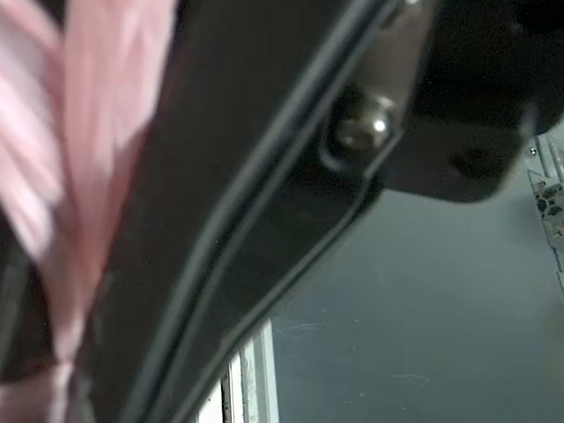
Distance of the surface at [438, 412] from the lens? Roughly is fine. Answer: 55 centimetres
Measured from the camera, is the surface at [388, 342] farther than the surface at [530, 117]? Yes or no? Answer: yes
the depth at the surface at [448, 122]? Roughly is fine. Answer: 10 centimetres
